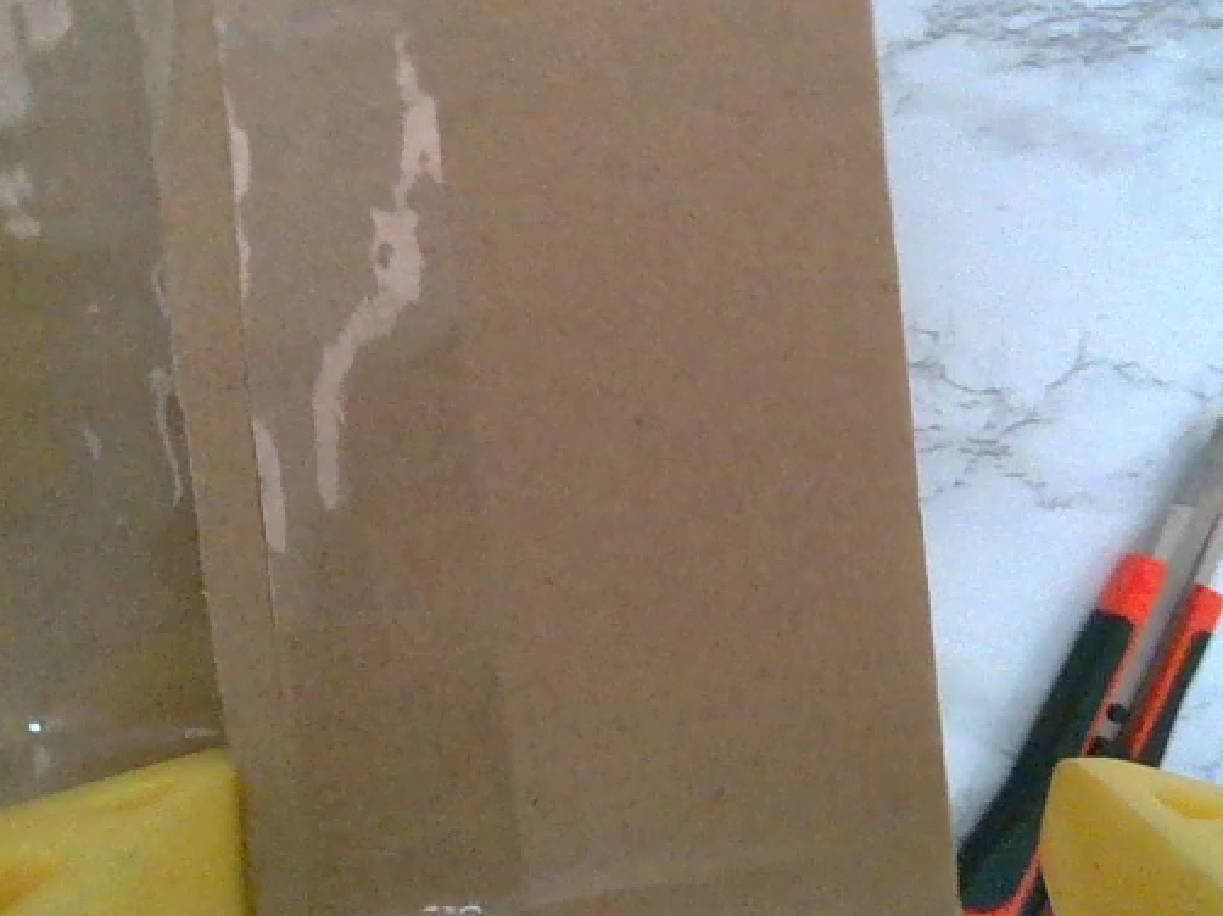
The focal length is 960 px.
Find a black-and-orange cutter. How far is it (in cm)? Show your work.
Pixel: (1124, 661)
Endpoints: (1051, 694), (1166, 746)
Apparent size = sqrt((1166 - 1051)^2 + (746 - 694)^2) = 126 px
Real size: about 3.4 cm
Distance from the camera = focal length * real size / apparent size = 960 * 3.4 / 126 = 25.9 cm
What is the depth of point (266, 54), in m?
0.083
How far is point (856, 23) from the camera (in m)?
0.086
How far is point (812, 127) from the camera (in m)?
0.086
